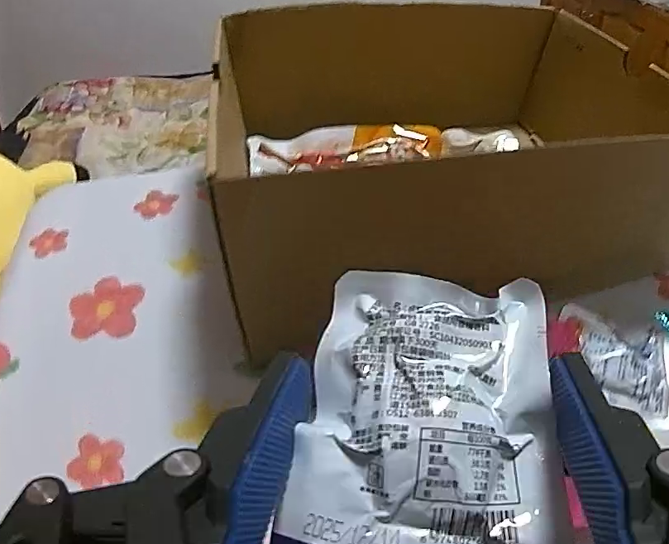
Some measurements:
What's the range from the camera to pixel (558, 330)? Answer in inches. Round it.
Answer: Depth: 10 inches.
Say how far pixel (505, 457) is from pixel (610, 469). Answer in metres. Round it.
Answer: Just about 0.03 metres.
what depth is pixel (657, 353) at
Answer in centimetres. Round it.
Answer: Roughly 25 centimetres.
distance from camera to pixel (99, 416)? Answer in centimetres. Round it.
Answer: Close to 25 centimetres.
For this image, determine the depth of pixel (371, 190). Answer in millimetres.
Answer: Depth: 202 millimetres.
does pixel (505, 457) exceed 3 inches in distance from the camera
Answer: yes
